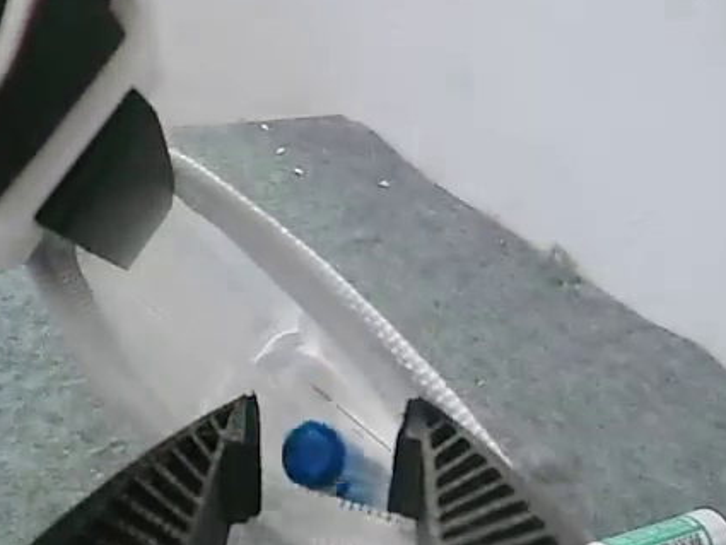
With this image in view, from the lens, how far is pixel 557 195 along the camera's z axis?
0.52m

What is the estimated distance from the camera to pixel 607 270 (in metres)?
0.50

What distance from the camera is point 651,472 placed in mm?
321

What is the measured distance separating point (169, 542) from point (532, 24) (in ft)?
1.61

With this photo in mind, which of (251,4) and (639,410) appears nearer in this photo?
(639,410)

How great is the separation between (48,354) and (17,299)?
1.42 inches

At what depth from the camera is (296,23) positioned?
0.73 m

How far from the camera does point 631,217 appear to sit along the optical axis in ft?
1.58

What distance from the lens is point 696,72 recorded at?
0.44 meters

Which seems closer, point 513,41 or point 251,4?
point 513,41

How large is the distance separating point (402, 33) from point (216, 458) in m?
0.56

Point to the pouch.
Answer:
(352, 325)

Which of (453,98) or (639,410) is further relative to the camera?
(453,98)

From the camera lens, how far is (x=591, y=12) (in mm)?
487

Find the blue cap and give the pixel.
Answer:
(313,457)

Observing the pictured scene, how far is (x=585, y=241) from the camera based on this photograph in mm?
510

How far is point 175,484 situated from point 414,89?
0.55 m

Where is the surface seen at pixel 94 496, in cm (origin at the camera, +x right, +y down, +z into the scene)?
(-3.4, 2.8, 9.7)

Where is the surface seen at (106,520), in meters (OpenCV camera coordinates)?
(-0.031, 0.030, 0.093)
